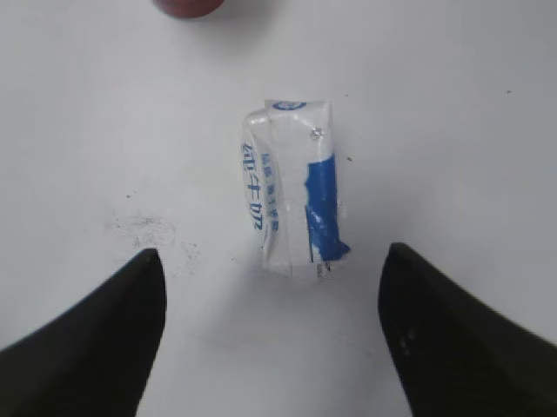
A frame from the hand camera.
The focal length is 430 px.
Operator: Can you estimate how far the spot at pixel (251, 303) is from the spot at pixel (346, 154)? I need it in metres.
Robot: 0.109 metres.
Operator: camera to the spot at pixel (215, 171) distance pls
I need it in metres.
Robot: 0.258 metres.
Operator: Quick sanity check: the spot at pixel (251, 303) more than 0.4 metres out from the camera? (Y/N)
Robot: N.
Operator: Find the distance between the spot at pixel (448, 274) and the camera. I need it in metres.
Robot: 0.265 metres.
